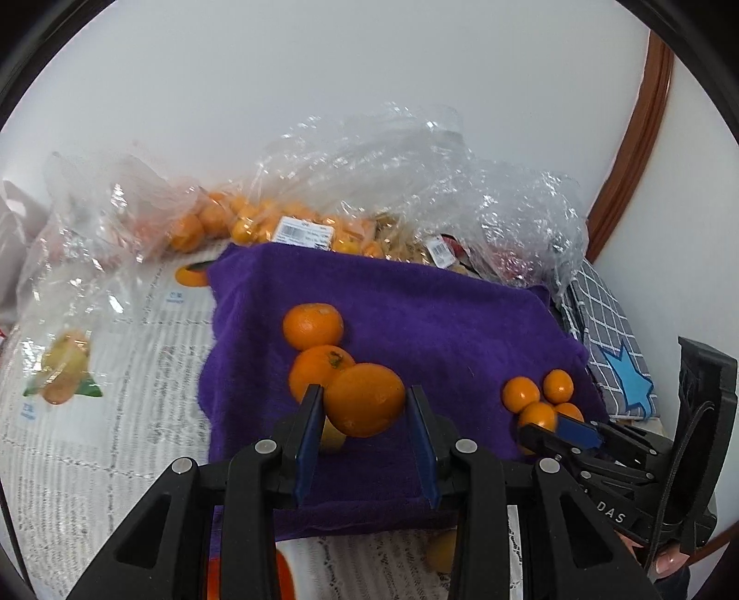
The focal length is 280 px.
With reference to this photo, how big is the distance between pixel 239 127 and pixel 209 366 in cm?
28.8

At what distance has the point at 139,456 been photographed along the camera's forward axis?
112 mm

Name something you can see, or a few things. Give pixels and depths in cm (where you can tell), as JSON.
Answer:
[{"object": "printed fruit sheet", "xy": [117, 366]}, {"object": "purple towel", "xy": [462, 323], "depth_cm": 28.1}]

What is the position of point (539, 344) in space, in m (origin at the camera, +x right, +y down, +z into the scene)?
(0.200, 0.029, 0.282)

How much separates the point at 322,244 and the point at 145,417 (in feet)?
0.72

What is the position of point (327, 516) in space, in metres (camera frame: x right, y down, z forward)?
(-0.016, 0.086, 0.101)

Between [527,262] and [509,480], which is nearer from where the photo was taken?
[509,480]

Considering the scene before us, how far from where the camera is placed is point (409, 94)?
0.28m

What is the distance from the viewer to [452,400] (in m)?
0.21

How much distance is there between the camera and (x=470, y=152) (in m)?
0.32

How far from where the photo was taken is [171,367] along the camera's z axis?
0.530 feet

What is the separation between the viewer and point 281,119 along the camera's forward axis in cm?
26.8

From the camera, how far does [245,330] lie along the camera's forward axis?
0.17m

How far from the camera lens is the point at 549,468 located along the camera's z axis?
62mm

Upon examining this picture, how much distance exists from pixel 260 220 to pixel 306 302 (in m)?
0.12

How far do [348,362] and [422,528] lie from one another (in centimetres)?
11.1

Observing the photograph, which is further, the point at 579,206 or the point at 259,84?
the point at 579,206

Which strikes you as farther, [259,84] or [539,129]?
[539,129]
